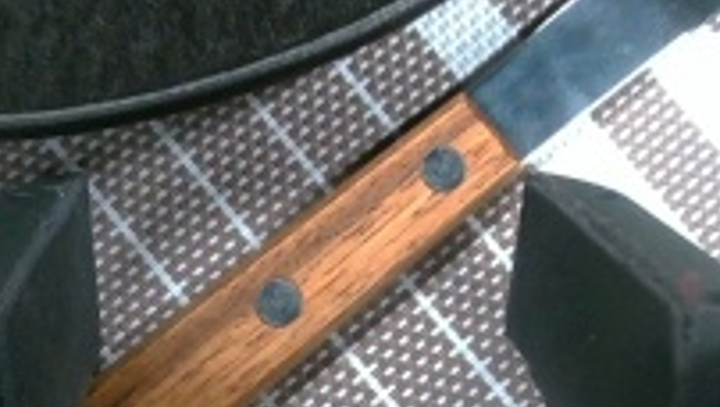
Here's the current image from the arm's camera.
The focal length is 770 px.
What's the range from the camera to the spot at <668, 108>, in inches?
About 6 in.
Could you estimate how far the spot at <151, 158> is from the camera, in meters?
About 0.13 m.
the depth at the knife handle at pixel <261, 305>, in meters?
About 0.12 m.
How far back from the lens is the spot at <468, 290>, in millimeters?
About 139 mm.
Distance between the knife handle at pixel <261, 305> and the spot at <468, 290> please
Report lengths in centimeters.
About 4 cm.
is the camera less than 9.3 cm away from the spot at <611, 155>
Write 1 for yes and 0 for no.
0
